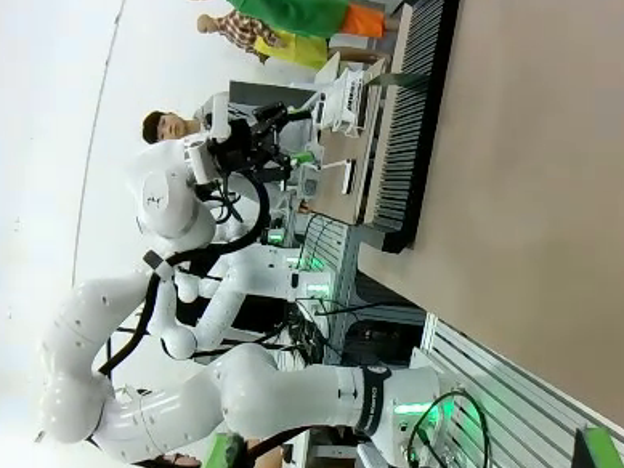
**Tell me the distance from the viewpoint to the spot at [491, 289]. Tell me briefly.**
60.0 cm.

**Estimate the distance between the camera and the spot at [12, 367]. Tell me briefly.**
It's roughly 514.7 cm from the lens.

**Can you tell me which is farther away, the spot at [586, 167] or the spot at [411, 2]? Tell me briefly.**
The spot at [411, 2] is the more distant one.

